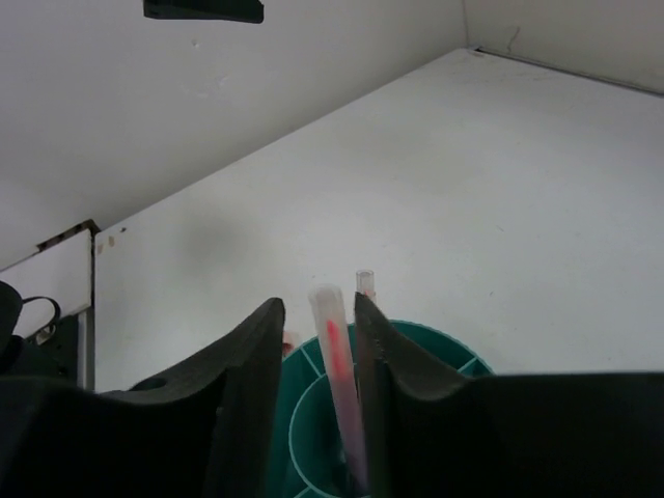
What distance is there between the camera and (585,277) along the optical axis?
336mm

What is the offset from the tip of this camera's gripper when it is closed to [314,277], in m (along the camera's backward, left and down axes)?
(-0.277, 0.015, 0.007)

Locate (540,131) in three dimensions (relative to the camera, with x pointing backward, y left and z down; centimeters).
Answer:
(-49.2, -24.9, -14.6)

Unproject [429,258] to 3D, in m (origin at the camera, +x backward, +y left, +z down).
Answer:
(-0.400, -0.093, 0.007)

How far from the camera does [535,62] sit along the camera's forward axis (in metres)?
0.641

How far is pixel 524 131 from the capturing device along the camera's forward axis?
50.1 cm

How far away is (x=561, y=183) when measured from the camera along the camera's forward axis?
421 millimetres

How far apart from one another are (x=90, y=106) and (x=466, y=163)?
20.37 inches

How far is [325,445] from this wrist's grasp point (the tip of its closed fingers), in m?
0.098

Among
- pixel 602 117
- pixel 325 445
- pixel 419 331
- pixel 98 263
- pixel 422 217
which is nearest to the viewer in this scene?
pixel 325 445

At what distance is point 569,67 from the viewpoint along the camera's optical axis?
0.603 m

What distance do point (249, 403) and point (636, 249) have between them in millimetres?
377

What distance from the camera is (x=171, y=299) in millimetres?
467

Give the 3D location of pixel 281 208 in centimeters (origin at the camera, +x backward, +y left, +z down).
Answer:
(-53.3, 6.8, -5.7)

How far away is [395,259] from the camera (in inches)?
16.19

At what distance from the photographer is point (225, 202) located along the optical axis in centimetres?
58.1

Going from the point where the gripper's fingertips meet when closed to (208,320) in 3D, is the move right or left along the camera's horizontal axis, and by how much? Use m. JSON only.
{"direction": "left", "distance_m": 0.126}

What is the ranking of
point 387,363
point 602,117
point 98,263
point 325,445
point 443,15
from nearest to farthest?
point 387,363, point 325,445, point 602,117, point 98,263, point 443,15

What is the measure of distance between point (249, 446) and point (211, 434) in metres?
0.027

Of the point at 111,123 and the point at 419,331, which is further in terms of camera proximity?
the point at 111,123

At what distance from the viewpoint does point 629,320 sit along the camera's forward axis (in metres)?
0.301

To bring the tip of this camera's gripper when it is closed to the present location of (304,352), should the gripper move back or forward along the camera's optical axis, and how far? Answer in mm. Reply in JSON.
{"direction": "forward", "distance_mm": 98}

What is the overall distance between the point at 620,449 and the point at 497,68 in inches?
28.11

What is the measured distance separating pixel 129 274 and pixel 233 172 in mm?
218

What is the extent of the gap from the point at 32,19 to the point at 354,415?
61.0 cm

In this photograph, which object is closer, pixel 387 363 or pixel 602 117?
pixel 387 363

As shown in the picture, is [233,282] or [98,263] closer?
[233,282]
